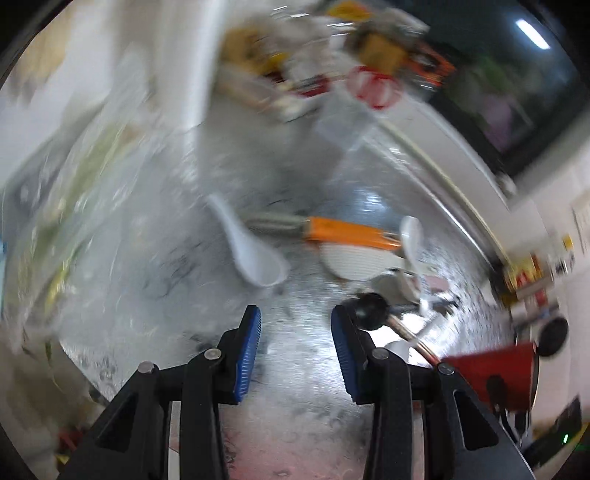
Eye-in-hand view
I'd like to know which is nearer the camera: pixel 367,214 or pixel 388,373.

pixel 388,373

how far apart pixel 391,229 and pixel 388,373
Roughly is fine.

27cm

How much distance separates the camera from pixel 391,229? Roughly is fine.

30cm

